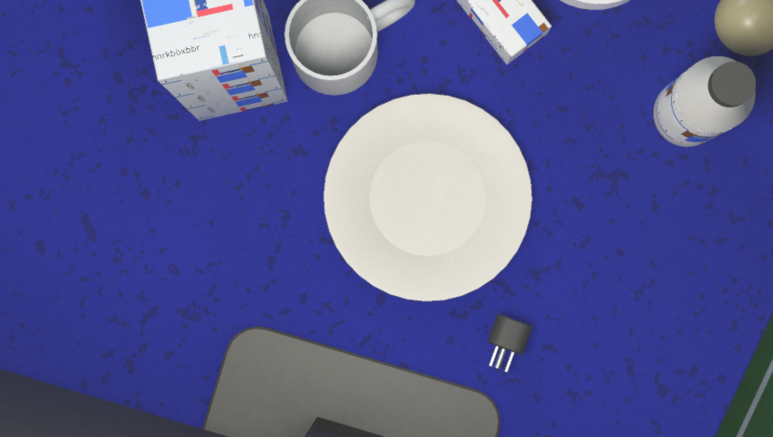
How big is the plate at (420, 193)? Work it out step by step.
Actual span ≈ 16.0 cm
Endpoints: (335, 151), (520, 243)
Span in the image = sqrt((520 - 335)^2 + (243 - 151)^2) = 207 px
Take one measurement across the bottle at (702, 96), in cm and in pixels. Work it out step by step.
Actual span ≈ 5.0 cm
Endpoints: (687, 70), (723, 131)
Span in the image = sqrt((723 - 687)^2 + (131 - 70)^2) = 71 px
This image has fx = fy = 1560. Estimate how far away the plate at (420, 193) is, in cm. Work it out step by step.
Distance = focal length * actual span / span in the image = 1560 * 16.0 / 207 = 120.6 cm
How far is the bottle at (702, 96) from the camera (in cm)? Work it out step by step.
Distance = focal length * actual span / span in the image = 1560 * 5.0 / 71 = 109.9 cm
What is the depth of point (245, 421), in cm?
120.0
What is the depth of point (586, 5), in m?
1.21
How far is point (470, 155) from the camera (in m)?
1.22
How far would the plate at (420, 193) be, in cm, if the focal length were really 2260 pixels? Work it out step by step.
Distance = focal length * actual span / span in the image = 2260 * 16.0 / 207 = 174.7 cm
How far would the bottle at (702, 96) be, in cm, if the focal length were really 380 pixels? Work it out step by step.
Distance = focal length * actual span / span in the image = 380 * 5.0 / 71 = 26.8 cm
